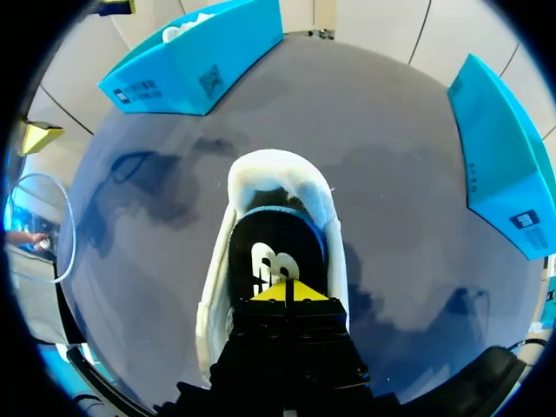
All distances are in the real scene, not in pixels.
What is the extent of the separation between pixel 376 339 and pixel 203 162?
0.954 ft

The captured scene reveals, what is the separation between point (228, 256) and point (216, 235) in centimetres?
9.2

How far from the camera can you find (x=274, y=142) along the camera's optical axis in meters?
0.208

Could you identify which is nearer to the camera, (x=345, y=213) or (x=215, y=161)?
(x=345, y=213)

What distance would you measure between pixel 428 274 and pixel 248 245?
196mm

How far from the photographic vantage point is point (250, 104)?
0.749 feet

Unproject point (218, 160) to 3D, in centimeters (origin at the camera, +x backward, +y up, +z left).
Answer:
(-20.7, 6.6, 8.9)

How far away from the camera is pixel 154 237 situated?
0.190 m

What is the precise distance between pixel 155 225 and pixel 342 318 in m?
0.239

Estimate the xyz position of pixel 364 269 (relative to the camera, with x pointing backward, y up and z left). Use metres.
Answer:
(-0.165, -0.056, -0.073)

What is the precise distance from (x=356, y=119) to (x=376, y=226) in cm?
14.3

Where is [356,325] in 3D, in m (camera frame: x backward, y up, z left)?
(-0.151, -0.113, -0.067)

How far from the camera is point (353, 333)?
0.490 feet

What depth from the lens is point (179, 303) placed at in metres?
0.168

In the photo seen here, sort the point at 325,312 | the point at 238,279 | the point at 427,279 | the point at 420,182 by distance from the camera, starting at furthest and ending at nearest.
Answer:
1. the point at 420,182
2. the point at 427,279
3. the point at 238,279
4. the point at 325,312

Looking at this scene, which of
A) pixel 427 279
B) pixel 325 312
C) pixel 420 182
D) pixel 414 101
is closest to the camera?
pixel 325 312

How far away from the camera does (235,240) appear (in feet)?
0.328

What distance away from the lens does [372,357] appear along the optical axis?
0.139 m

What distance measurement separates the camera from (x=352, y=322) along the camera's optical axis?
153 mm

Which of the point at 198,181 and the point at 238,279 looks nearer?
the point at 238,279

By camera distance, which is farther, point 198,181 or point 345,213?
point 198,181

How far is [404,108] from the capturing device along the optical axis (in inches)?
8.40

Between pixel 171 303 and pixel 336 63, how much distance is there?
0.457 meters
